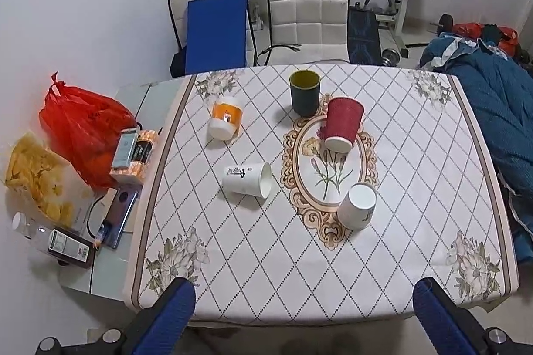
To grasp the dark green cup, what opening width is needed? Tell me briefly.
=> The span of the dark green cup from edge to edge is 6.5 cm.
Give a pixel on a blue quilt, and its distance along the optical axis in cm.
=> (527, 149), 97.1 cm
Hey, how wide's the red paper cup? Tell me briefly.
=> The real-world width of the red paper cup is close to 7.6 cm.
